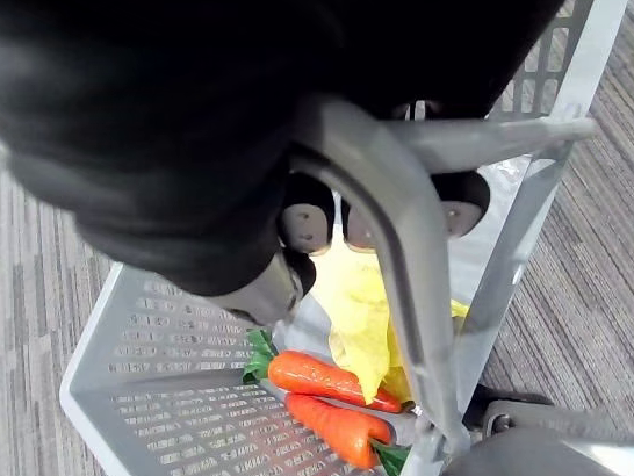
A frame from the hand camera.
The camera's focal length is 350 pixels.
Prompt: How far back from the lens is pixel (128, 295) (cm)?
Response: 28.2 cm.

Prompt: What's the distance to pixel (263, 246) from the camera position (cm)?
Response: 7.6 cm.

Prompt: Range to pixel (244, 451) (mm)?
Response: 271 mm.

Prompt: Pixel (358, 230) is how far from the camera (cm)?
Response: 9.5 cm.

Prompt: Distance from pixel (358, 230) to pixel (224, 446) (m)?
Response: 0.257 m.

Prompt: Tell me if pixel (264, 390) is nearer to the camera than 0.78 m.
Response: Yes.

